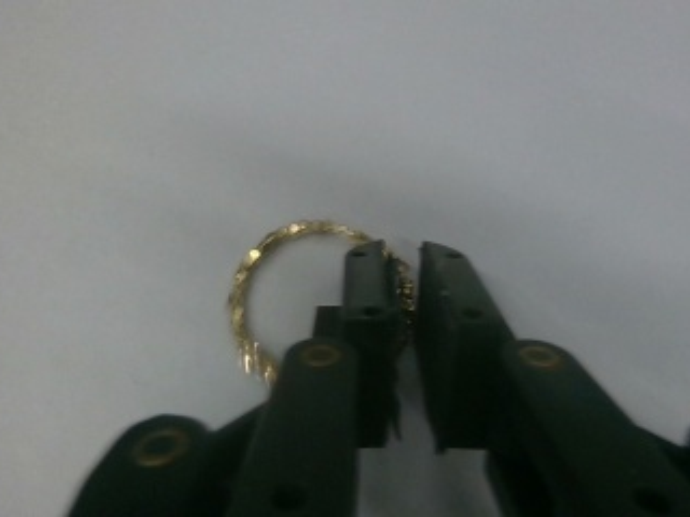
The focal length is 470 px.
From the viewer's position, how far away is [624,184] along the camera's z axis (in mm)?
133

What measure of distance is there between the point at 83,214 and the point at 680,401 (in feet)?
0.519

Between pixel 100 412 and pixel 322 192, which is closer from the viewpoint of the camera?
pixel 100 412

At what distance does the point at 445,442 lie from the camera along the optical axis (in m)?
0.076

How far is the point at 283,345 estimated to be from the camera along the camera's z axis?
114 millimetres

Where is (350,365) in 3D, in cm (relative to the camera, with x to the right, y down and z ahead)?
(0.1, 1.5, 6.6)

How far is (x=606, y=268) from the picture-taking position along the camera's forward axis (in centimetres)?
12.3

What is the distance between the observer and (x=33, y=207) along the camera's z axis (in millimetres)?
127

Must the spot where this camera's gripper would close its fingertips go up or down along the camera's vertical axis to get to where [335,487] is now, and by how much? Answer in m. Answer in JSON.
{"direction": "down", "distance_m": 0.016}

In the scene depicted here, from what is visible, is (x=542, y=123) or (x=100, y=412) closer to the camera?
(x=100, y=412)

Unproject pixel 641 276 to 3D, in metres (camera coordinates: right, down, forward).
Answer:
(0.079, 0.005, 0.122)

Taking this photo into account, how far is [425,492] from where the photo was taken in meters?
0.102

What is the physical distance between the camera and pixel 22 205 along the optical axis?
5.01 inches

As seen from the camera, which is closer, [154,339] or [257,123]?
[154,339]

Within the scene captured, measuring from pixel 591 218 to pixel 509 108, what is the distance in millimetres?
42

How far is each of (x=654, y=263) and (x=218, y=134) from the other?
126mm

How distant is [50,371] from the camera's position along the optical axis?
0.111 meters

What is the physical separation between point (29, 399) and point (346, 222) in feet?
0.282

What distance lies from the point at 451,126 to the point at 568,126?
36mm

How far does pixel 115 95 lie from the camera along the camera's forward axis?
0.142m

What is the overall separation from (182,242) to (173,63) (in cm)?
6.2

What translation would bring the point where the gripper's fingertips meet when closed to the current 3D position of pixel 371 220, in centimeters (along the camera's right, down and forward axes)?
(-0.4, -1.7, 1.5)

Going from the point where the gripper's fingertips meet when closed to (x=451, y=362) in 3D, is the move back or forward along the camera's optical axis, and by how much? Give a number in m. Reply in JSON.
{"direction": "back", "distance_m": 0.040}

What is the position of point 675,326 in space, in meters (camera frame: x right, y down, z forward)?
(0.084, 0.017, 0.117)

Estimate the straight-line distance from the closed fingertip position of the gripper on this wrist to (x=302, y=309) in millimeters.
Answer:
23
